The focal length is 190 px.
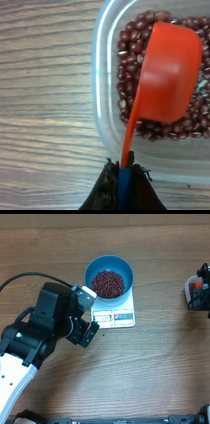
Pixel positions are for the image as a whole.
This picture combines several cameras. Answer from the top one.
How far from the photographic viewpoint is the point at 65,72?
0.183 metres

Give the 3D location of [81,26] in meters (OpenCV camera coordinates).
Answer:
(-0.021, -0.072, 0.176)

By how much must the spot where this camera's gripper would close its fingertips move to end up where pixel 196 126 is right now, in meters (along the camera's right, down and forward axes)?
(0.061, -0.018, 0.047)

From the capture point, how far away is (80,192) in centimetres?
19.4

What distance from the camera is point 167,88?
0.101m

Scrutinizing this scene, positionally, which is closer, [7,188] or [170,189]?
[170,189]

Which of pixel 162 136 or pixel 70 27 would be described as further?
pixel 70 27

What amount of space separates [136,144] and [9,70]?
0.141 m

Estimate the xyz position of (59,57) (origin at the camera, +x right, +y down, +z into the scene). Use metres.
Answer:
(-0.042, -0.044, 0.183)

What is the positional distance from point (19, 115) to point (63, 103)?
0.046 metres

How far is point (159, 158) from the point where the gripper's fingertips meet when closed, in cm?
9.2

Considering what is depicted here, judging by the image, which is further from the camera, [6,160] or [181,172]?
[6,160]

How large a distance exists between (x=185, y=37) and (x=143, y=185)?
81 millimetres

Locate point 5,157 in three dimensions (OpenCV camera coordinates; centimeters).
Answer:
(-10.0, 5.3, 20.5)

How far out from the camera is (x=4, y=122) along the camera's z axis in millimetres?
200

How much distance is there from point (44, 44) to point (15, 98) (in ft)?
0.198

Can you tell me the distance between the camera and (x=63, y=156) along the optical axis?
19.3cm

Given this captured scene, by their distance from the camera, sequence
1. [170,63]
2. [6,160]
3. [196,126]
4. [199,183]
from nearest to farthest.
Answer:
[170,63] → [196,126] → [199,183] → [6,160]

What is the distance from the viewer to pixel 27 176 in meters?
0.203

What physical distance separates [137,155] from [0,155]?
13.9 cm

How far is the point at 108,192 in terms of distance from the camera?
6.4 centimetres

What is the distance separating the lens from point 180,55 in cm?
9.8

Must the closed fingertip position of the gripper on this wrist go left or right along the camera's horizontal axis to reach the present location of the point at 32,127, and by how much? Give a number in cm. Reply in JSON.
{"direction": "left", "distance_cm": 8.2}

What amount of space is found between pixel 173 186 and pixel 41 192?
5.24 inches

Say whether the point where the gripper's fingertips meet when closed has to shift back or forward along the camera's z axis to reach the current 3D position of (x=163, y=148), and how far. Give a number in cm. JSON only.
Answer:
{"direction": "forward", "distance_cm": 8.0}

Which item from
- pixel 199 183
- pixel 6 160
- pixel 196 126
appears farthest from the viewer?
pixel 6 160

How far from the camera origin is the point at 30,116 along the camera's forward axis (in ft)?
0.639
